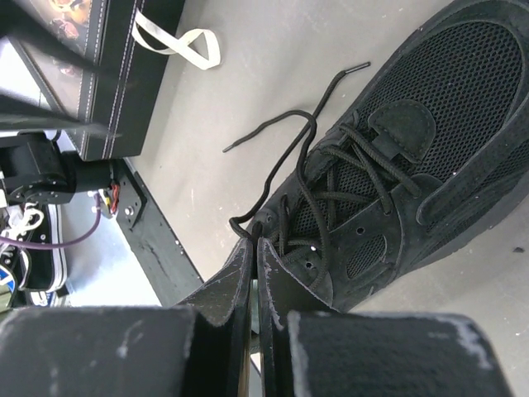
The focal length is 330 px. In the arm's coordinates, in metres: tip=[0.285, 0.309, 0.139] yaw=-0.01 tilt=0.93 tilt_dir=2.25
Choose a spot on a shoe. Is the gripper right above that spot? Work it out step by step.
Shoe: pixel (421, 167)
Where the gripper would land: (283, 234)
Gap right in the image ~ 0.055 m
Gap up in the image ~ 0.036 m
Image right, in the arm's axes = (cos(yaw), sin(yaw)) = (cos(-0.01), sin(-0.01)) = (1.000, -0.010)
Image up, in the arm's axes = (-sin(yaw), cos(yaw)) = (0.010, 1.000)
Move = gap right * image right + gap up * image up = 0.055 * (1.000, -0.010) + 0.036 * (0.010, 1.000) = (0.055, 0.035) m
New position = tip + move = (0.285, 0.309) + (0.055, 0.035) = (0.340, 0.344) m
Length of the move = sqrt(0.055**2 + 0.035**2) = 0.065 m
Lined up (within 0.02 m)? 0.065 >= 0.02, so no
